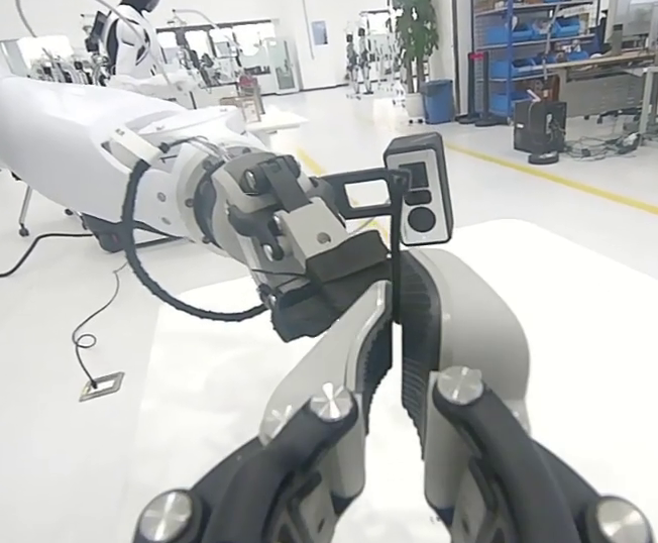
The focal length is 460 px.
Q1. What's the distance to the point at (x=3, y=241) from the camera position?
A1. 344 cm

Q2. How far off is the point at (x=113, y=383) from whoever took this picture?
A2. 175 cm

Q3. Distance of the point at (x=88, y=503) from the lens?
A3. 128 cm

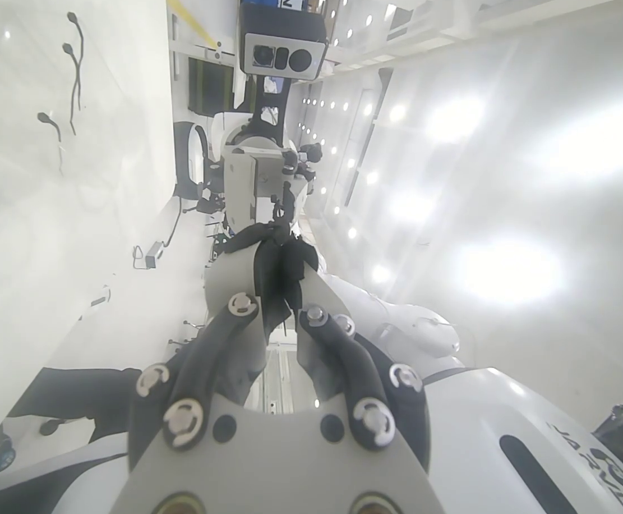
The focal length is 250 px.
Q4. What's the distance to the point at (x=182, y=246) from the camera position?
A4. 291 cm

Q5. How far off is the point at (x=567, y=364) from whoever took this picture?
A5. 338 cm

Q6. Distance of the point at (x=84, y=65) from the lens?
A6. 22 cm

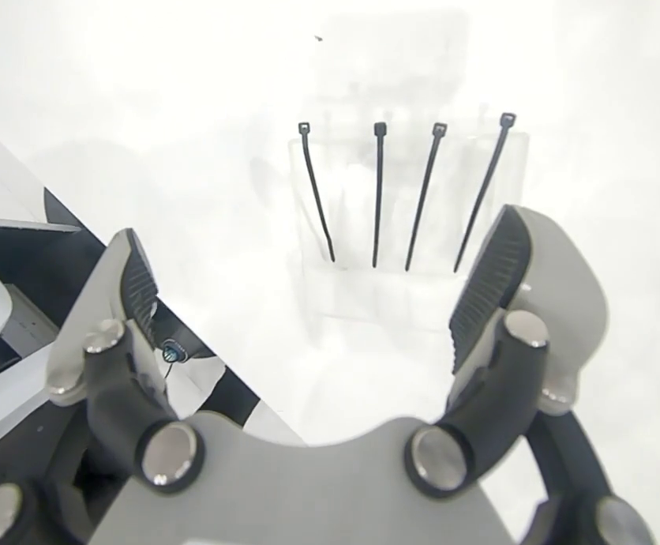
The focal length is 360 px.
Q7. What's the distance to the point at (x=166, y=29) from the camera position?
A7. 17 cm

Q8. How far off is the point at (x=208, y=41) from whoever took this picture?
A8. 17 cm

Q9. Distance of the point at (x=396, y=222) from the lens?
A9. 19 cm

